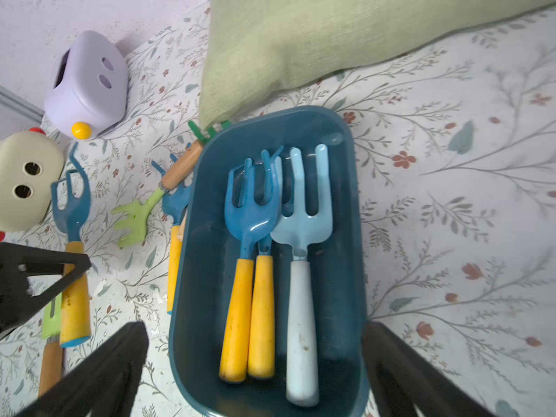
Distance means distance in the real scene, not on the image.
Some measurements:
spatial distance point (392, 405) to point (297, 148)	9in
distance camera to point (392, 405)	3in
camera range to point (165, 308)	11in
